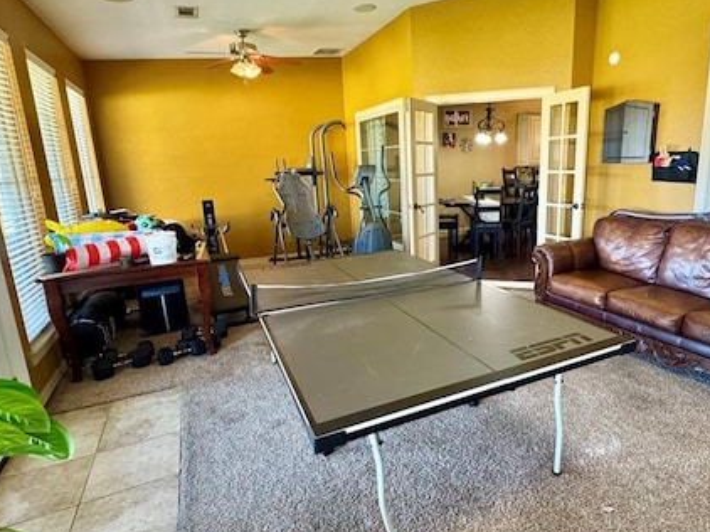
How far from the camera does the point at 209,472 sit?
7.21 ft

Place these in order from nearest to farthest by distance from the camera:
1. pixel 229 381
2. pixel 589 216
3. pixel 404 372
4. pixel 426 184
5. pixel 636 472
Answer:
pixel 404 372 → pixel 636 472 → pixel 229 381 → pixel 589 216 → pixel 426 184

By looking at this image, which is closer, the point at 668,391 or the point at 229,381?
the point at 668,391

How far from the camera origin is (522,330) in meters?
1.72

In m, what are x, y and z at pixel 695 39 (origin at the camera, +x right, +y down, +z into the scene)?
(2.64, -1.75, 2.99)

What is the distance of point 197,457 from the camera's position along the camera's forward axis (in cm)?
233

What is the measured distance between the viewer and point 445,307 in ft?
6.82

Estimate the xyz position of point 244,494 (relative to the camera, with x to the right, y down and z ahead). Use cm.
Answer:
(-46, 99, 202)

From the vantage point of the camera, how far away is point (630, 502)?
1.67 m

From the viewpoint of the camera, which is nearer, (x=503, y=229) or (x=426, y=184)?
(x=426, y=184)

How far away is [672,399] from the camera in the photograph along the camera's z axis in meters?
2.32

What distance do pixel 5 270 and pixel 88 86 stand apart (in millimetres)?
4346

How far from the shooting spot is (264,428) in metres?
2.50

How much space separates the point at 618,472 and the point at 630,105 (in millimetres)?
3097

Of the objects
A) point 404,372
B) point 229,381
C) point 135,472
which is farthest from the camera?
point 229,381

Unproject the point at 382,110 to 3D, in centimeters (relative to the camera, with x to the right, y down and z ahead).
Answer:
(37, -182, 507)

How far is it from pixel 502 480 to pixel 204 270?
248 cm

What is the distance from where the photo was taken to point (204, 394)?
9.70 ft

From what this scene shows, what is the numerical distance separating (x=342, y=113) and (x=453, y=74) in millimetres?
2706

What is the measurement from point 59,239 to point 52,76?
229 centimetres

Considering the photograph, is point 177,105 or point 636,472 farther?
point 177,105

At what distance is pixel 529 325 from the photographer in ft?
5.80

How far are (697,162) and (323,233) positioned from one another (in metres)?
4.04
